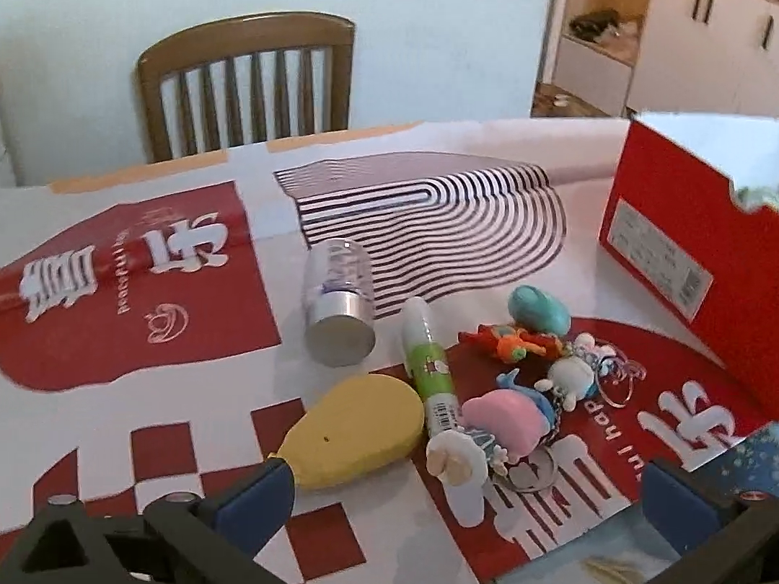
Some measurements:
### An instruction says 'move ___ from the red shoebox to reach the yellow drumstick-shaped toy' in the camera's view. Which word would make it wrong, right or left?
right

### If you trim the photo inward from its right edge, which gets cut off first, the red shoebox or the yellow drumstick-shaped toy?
the red shoebox

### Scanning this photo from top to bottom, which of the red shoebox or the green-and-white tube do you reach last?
the green-and-white tube

